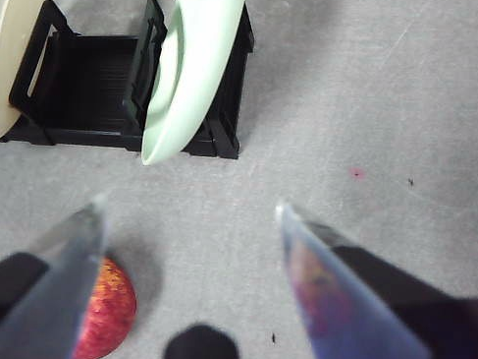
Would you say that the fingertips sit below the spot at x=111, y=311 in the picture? No.
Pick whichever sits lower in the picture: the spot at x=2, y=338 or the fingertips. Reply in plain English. The spot at x=2, y=338 is lower in the picture.
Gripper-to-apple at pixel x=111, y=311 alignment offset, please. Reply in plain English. In the wrist camera view, aligning the jaws with the apple at pixel x=111, y=311 takes a move of 5.3 centimeters to the left and 14.4 centimeters down.
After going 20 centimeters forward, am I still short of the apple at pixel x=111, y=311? No.
